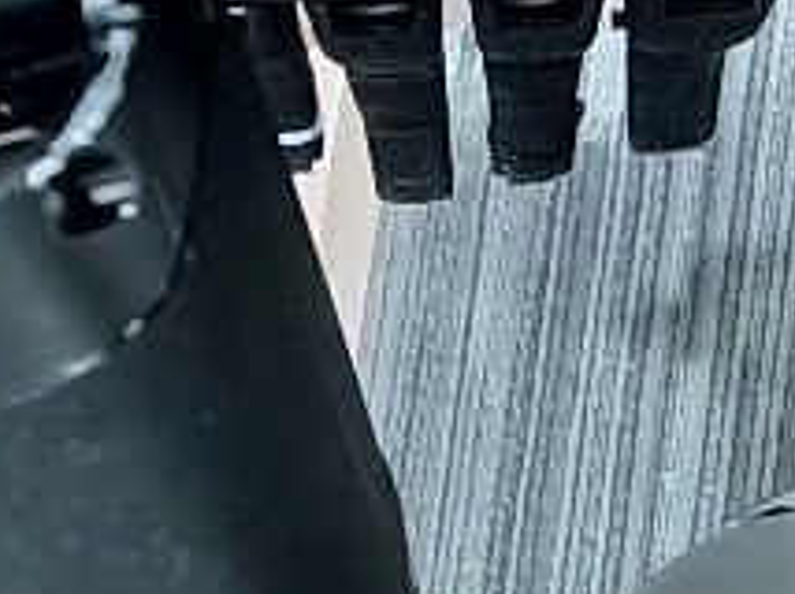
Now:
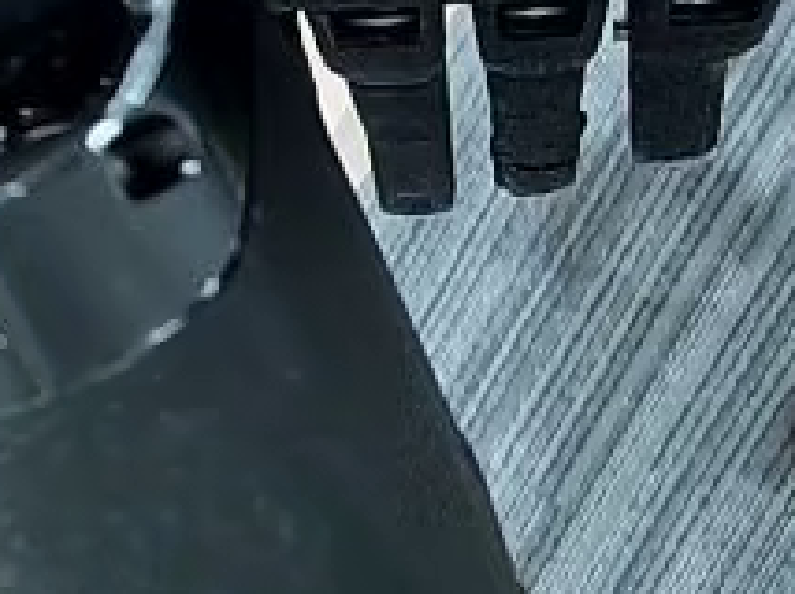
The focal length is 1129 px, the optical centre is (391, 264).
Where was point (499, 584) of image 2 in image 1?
on the gripper
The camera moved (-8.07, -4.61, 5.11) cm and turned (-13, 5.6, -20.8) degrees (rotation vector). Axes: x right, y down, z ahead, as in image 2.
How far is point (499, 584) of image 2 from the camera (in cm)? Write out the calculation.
Match in image 1: it moves with the camera, so can't triangulate
Depth by eye ≈ 9.2 cm
